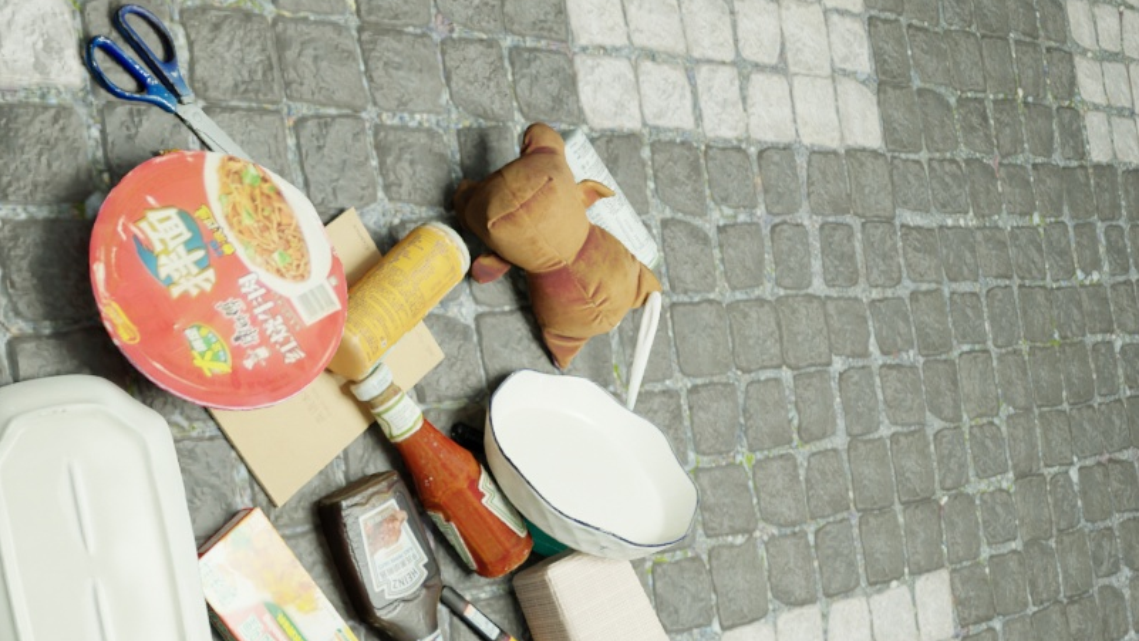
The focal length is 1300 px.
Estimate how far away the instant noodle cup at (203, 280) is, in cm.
94.4
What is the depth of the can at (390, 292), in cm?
104.1
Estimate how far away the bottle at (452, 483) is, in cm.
106.8
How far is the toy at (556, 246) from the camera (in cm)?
114.6
